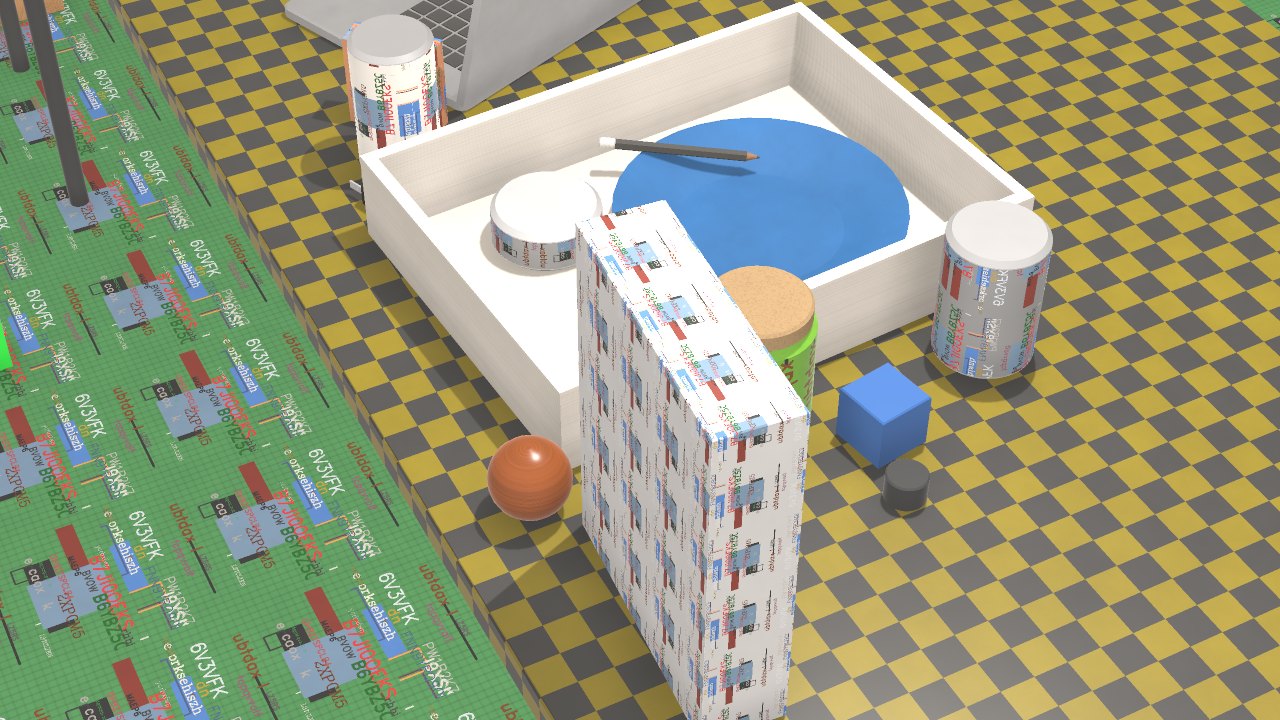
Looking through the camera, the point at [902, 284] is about 1.50 meters away.
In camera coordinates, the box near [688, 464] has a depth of 1.12 meters.
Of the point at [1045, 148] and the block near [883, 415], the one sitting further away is the point at [1045, 148].
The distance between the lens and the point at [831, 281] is 1.45 meters.
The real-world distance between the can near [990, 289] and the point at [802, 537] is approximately 0.22 meters.
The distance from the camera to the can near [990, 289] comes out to 1.42 meters.
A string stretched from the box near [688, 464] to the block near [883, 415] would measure 0.31 meters.
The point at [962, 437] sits 1.44 meters from the camera.
